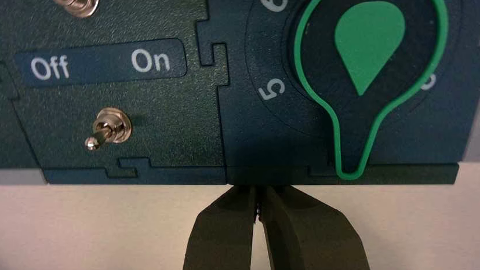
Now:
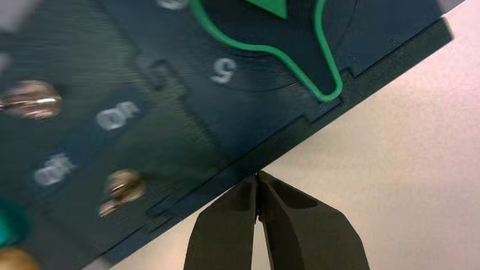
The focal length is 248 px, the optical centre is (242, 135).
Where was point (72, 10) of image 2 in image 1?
out of view
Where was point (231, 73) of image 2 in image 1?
moved
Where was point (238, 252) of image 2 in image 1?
on the gripper
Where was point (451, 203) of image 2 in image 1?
out of view
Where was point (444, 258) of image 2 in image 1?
out of view
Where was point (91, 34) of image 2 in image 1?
out of view
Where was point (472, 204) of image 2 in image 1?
out of view
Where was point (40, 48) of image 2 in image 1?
out of view
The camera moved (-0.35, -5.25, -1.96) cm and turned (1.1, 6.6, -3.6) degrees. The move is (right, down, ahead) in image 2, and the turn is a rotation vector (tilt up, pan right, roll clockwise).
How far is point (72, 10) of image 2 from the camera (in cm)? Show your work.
Same point in image 1: out of view, so can't triangulate
Depth by eye ~ 9.6 cm
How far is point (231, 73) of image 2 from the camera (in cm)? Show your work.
Same point in image 1: it moved, so can't triangulate
Depth by eye ~ 10.2 cm
